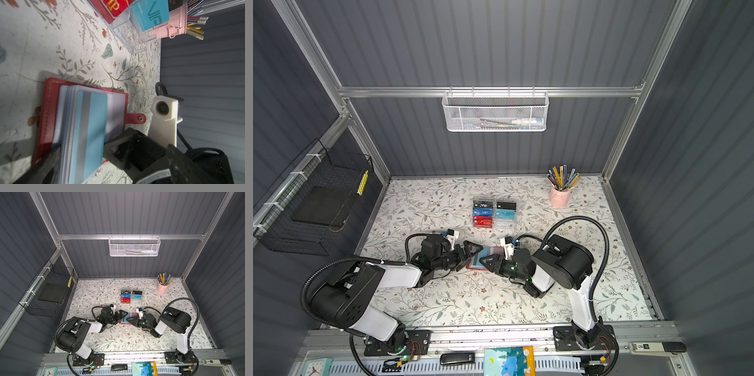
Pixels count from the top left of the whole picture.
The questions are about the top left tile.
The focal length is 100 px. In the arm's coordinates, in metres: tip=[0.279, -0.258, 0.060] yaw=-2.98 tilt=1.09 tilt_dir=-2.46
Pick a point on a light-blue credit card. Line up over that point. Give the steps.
Light-blue credit card: at (93, 126)
Spot straight below the gripper: (84, 141)
Error right in the image ~ 0.014 m
Error up in the image ~ 0.011 m
Image right, in the arm's axes = (cos(yaw), sin(yaw)) = (cos(-2.98), sin(-2.98)) = (-0.987, -0.161)
Image up, in the arm's axes = (-sin(yaw), cos(yaw)) = (0.161, -0.987)
Move = error right * image right + error up * image up = 0.014 * (-0.987, -0.161) + 0.011 * (0.161, -0.987) = (-0.012, -0.013) m
New position = tip + move = (0.279, -0.258) + (-0.012, -0.013) = (0.267, -0.271) m
Length of the move = sqrt((-0.012)**2 + (-0.013)**2) = 0.018 m
Already lined up (within 0.02 m)? 0.018 < 0.02, so yes
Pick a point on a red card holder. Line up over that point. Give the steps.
Red card holder: at (48, 110)
Spot straight below the gripper: (84, 141)
Error right in the image ~ -0.034 m
Error up in the image ~ 0.036 m
Image right, in the arm's axes = (cos(yaw), sin(yaw)) = (cos(-2.98), sin(-2.98)) = (-0.987, -0.161)
Image up, in the arm's axes = (-sin(yaw), cos(yaw)) = (0.161, -0.987)
Move = error right * image right + error up * image up = -0.034 * (-0.987, -0.161) + 0.036 * (0.161, -0.987) = (0.039, -0.030) m
New position = tip + move = (0.279, -0.258) + (0.039, -0.030) = (0.318, -0.288) m
Length of the move = sqrt(0.039**2 + (-0.030)**2) = 0.049 m
Already lined up (within 0.02 m)? 0.049 >= 0.02, so no
